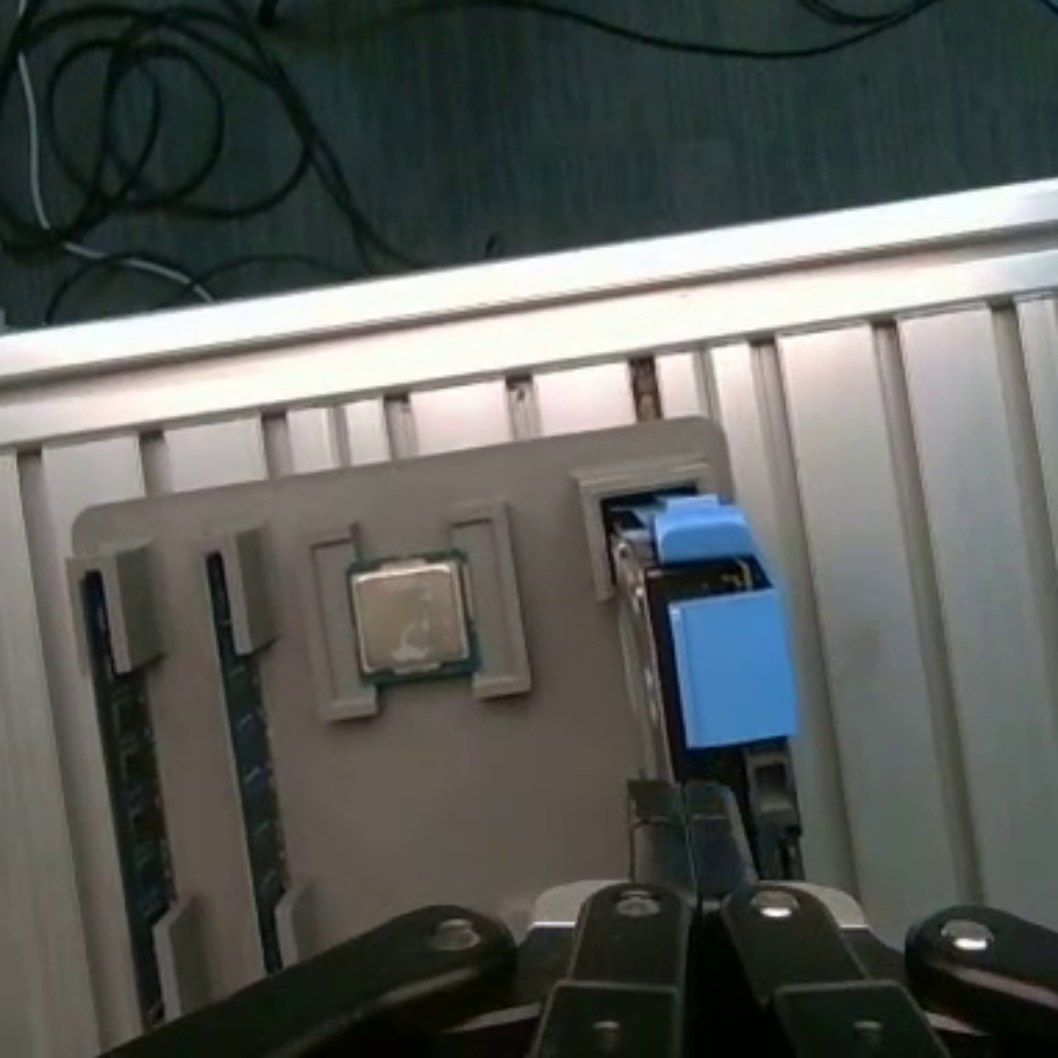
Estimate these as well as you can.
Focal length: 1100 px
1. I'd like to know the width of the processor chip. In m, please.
about 0.03 meters
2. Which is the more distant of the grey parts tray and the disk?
the grey parts tray
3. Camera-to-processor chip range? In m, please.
about 0.33 meters
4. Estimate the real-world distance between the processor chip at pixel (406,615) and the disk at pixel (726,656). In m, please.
about 0.16 meters
